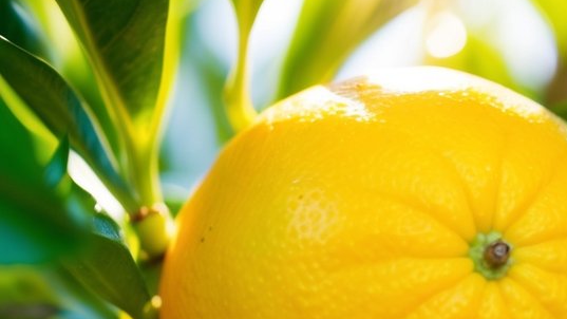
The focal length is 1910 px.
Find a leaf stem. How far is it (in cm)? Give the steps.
Pixel: (240, 86)
Opposite edges: (238, 130), (242, 16)
Span in the image = sqrt((242 - 238)**2 + (130 - 16)**2) = 114 px
Actual span ~ 1.9 cm
Distance from the camera = focal length * actual span / span in the image = 1910 * 1.9 / 114 = 31.8 cm
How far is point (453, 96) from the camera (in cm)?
27.7
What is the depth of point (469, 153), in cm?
27.1
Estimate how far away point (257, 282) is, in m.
0.264
